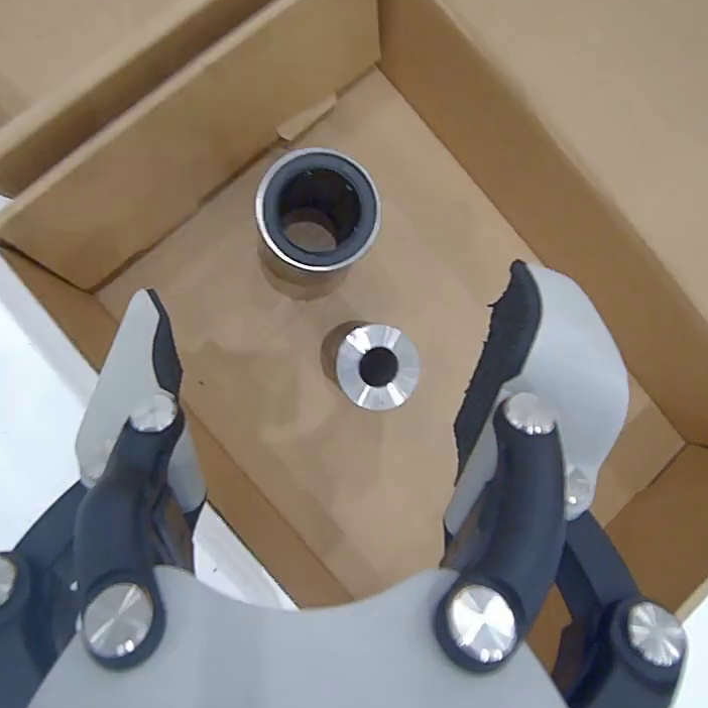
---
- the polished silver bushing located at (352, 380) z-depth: 0.21 m
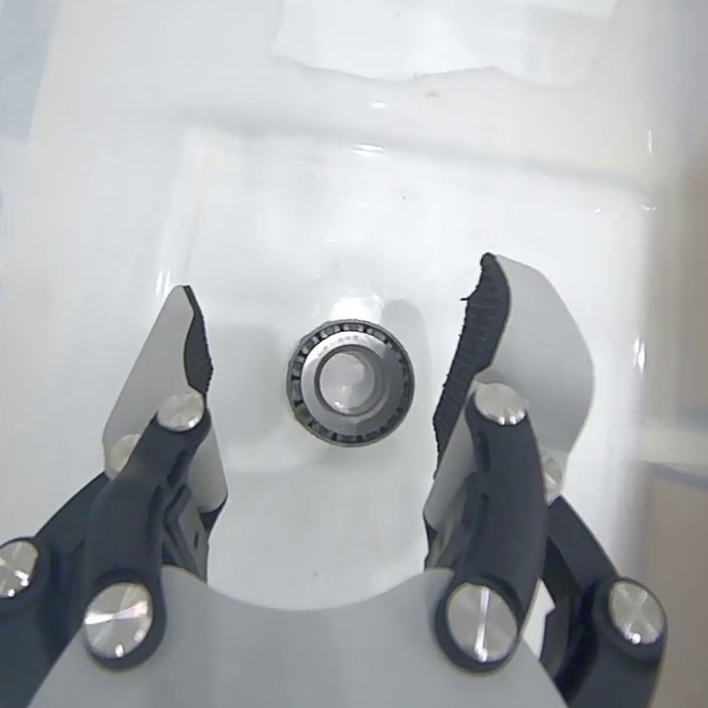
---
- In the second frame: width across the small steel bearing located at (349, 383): 0.04 m
